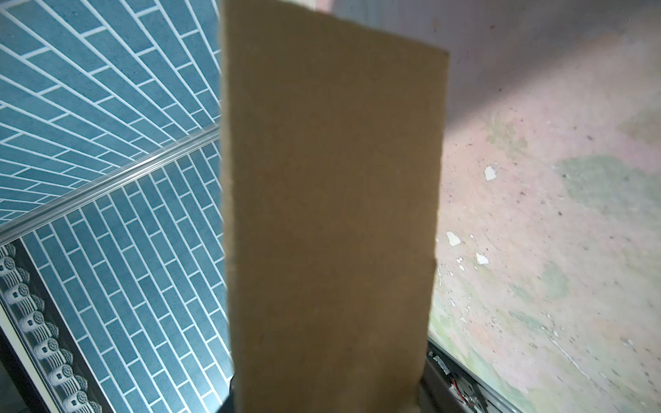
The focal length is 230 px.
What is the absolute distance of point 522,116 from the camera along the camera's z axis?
0.139 meters

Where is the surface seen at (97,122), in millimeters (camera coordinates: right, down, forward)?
(-507, -188, 496)

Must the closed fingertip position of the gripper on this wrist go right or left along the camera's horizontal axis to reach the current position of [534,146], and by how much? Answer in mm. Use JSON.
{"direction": "right", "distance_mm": 120}

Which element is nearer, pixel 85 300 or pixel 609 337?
pixel 609 337

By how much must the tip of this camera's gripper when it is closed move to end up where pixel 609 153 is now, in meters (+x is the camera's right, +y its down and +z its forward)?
(0.133, -0.079, 0.018)

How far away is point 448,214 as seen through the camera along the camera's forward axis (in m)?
0.248

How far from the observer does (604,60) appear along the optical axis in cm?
10.0

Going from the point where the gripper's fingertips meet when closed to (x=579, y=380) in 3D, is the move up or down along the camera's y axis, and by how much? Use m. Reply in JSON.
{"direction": "down", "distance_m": 0.078}

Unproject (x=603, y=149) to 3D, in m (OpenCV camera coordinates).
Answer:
(0.130, -0.031, 0.113)

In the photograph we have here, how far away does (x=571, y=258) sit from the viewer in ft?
0.499

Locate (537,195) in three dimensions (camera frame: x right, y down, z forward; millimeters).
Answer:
(132, -13, 153)

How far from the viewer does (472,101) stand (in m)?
0.163

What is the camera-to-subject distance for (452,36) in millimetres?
154

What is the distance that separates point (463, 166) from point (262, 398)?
8.04 inches

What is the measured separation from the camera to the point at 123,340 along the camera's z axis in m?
0.674

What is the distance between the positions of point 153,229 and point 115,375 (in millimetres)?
398

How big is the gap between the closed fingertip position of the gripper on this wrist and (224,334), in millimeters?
762

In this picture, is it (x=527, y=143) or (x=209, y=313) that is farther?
(x=209, y=313)

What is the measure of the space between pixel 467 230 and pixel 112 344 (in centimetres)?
95.2

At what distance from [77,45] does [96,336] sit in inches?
27.80

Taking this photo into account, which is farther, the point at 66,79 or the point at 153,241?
the point at 153,241

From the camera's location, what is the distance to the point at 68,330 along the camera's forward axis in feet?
2.152

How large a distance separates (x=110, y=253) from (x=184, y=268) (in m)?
0.208

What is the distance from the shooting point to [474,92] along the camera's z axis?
0.519 feet

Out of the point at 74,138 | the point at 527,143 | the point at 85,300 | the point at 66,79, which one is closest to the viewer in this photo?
the point at 527,143

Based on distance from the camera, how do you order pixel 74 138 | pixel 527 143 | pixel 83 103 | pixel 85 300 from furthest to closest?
pixel 85 300
pixel 74 138
pixel 83 103
pixel 527 143

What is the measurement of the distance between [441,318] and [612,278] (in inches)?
11.84
